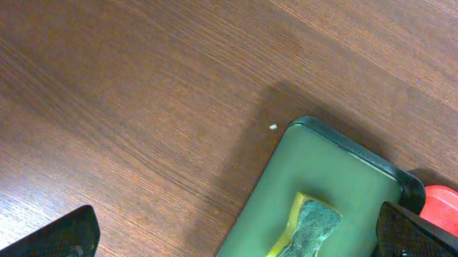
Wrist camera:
Question: fingertips to the sponge at [313, 220], forward component along the gripper's pointing direction only? No need to be exact.
Answer: approx. 7in

Question: Relative to my fingertips, how far to the side is the sponge at [313, 220]? No need to be exact.
Answer: right 4in

Question: Along the tool's up/down axis, how far is the sponge at [313, 220] from the gripper's pointing line? No need to be exact.
Answer: down 7in

